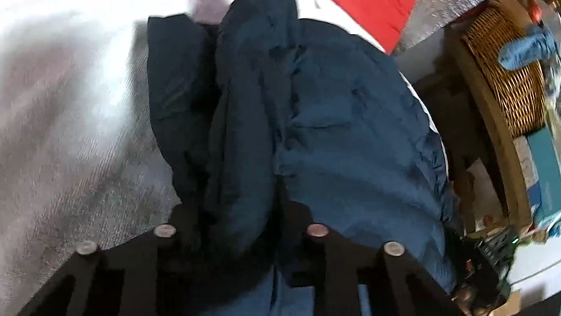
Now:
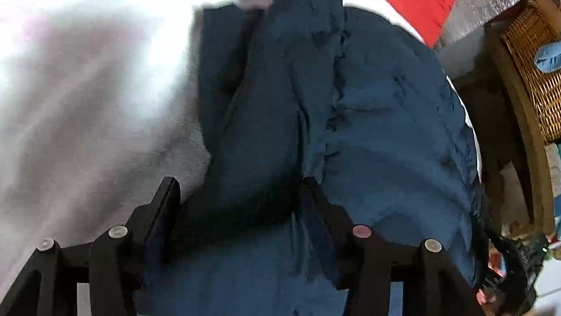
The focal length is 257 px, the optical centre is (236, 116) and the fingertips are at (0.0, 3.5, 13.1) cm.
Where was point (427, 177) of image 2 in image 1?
[393, 190]
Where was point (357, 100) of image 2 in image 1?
[314, 116]
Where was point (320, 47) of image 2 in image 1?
[277, 63]
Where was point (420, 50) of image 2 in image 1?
[380, 59]
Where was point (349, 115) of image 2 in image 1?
[304, 134]
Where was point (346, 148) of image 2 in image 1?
[304, 169]
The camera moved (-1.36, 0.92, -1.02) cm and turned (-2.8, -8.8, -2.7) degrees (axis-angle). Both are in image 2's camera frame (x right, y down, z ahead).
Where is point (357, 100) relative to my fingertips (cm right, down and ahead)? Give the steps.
In image 1: (314, 116)
Lens distortion: too large to triangulate
Estimated depth ≈ 17.3 cm
Right of the camera ≈ 8.8 cm
Down from the camera ≈ -1.2 cm
Offset = (right, down, depth) − fingertips = (8.8, -1.2, 17.3) − (0.0, 3.5, 13.1) = (8.8, -4.7, 4.2) cm
Would the fingertips close on that exact spot? no
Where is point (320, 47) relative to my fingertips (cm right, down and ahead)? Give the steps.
In image 1: (277, 63)
Lens distortion: too large to triangulate
Estimated depth ≈ 17.0 cm
Right of the camera ≈ 5.9 cm
Down from the camera ≈ -4.8 cm
Offset = (right, down, depth) − fingertips = (5.9, -4.8, 17.0) − (0.0, 3.5, 13.1) = (5.9, -8.3, 3.9) cm
Would the fingertips close on that exact spot? no
